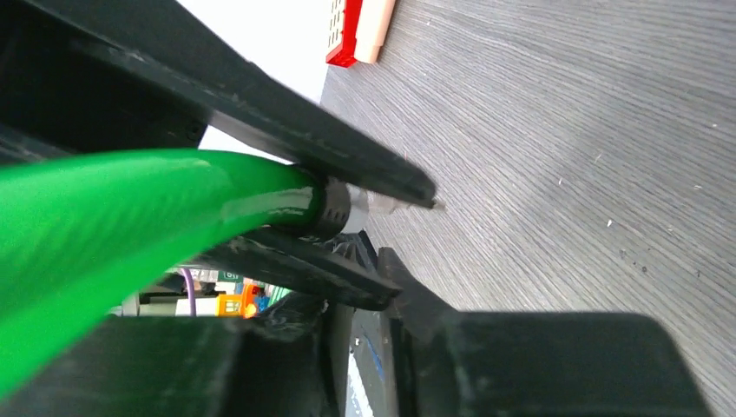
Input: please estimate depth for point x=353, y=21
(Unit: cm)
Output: 43.4 centimetres
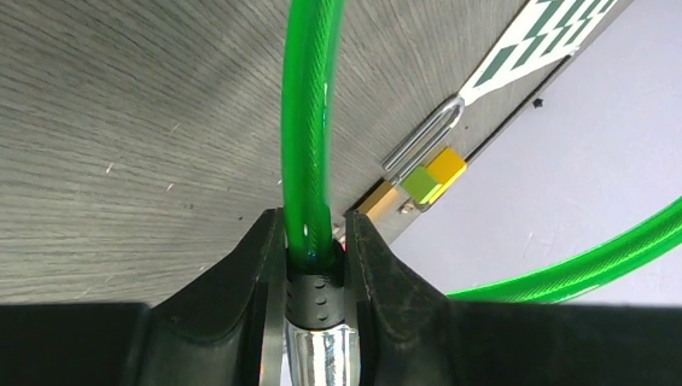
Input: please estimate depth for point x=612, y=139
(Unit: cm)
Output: 73.9 centimetres
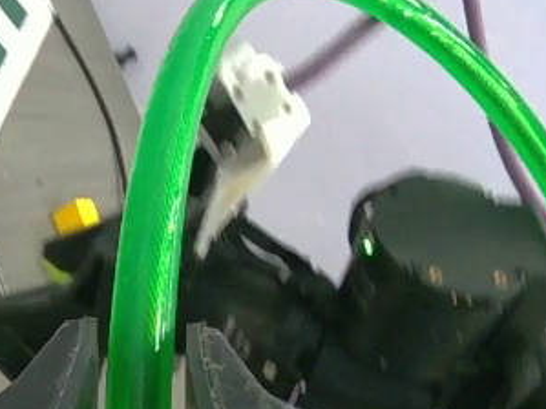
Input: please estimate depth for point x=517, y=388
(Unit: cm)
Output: 31.7 centimetres
